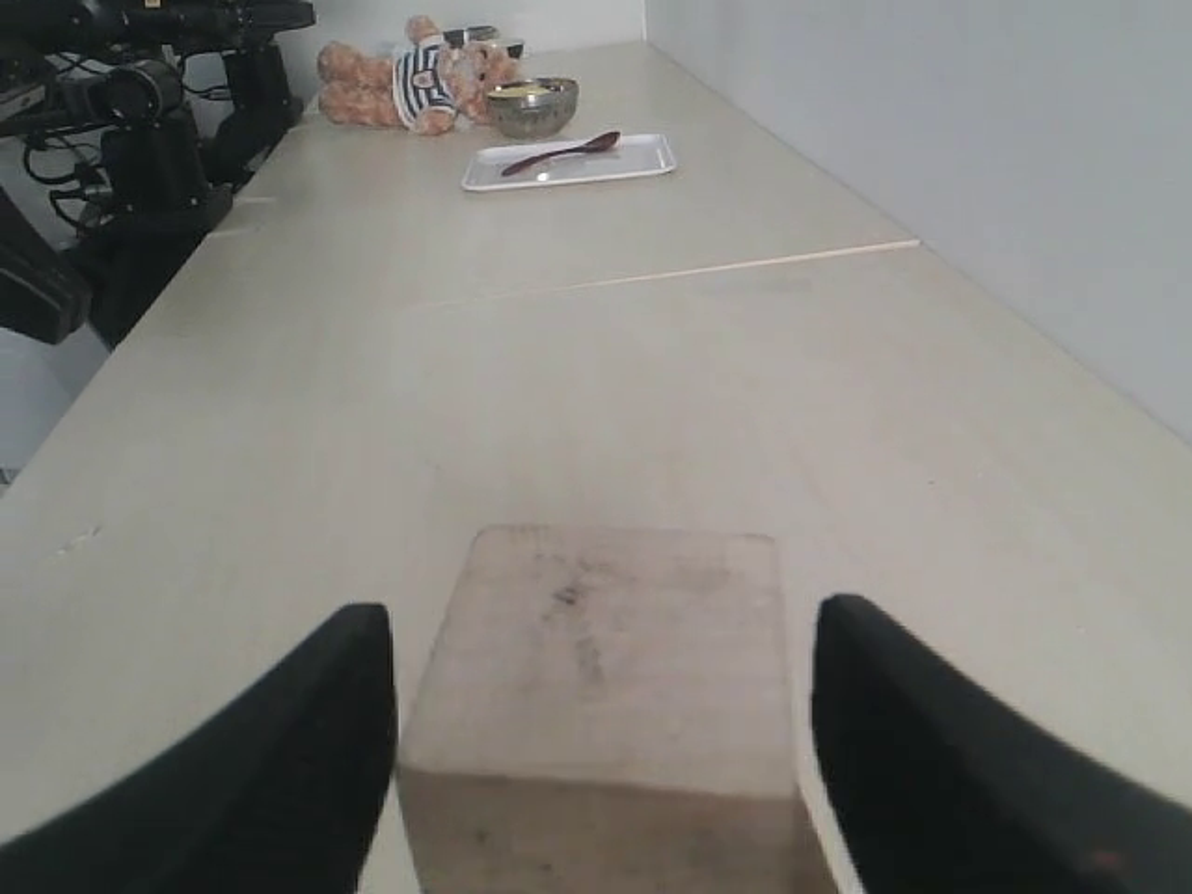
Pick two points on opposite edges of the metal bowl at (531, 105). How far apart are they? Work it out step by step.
True size ≈ 13.6 cm
Opposite edges: (487, 108), (576, 108)
Apparent size = 576 − 487 = 89 px
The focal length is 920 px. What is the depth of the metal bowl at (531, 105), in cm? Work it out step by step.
Depth = focal length × true size / apparent size = 920 × 13.6 / 89 = 140.6 cm
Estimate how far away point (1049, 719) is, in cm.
37.8
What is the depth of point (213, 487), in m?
0.582
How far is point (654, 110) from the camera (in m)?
1.458
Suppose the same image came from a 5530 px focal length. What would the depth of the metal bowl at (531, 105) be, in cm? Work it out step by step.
Depth = focal length × true size / apparent size = 5530 × 13.6 / 89 = 845.0 cm
